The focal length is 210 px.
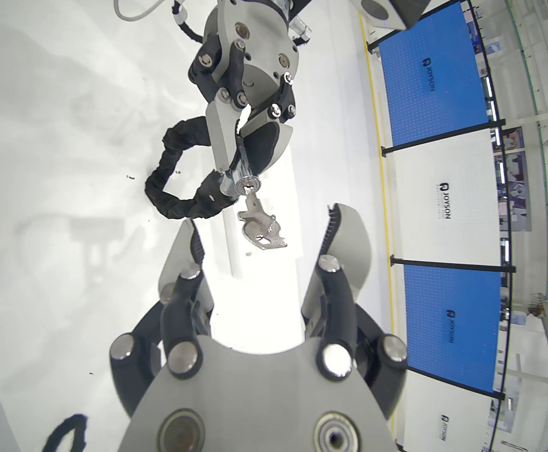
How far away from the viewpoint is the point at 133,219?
0.343 meters

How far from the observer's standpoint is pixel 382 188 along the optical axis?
8.714ft

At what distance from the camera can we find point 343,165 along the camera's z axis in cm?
201.3

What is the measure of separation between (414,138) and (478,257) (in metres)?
1.563

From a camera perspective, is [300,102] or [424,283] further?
[424,283]

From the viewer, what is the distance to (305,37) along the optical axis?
0.208 meters

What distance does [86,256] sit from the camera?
29.8cm

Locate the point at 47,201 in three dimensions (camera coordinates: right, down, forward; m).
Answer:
(-0.312, -0.022, 0.270)

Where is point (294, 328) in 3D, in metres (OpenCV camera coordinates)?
(0.077, 0.329, 0.594)

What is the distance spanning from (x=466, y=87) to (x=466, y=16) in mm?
786

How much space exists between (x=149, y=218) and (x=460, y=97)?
3125 mm

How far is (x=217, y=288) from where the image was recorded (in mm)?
440

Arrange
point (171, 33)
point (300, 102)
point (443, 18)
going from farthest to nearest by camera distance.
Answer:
1. point (443, 18)
2. point (300, 102)
3. point (171, 33)

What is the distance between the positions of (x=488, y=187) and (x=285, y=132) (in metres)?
3.015

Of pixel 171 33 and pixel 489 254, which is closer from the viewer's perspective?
pixel 171 33

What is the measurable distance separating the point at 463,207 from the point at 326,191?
1.776 metres

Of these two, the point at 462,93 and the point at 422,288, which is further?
the point at 422,288

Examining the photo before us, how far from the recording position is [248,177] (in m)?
0.153

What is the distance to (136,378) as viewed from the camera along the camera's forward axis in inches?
2.20

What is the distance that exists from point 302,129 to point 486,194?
219.8cm

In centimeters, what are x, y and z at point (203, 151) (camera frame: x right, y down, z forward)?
(-13.8, -13.7, 42.9)

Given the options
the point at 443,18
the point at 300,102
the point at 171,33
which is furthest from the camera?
the point at 443,18

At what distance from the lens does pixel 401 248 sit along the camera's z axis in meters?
2.744
